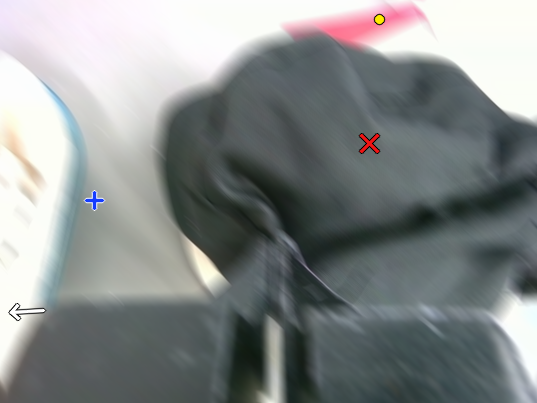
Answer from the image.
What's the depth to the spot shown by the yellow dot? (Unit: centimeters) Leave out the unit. 56.0
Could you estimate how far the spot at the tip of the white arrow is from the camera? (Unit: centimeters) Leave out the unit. 18.0
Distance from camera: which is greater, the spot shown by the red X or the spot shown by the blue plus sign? spot shown by the blue plus sign
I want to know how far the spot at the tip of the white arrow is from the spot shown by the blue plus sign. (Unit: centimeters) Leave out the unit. 14.7
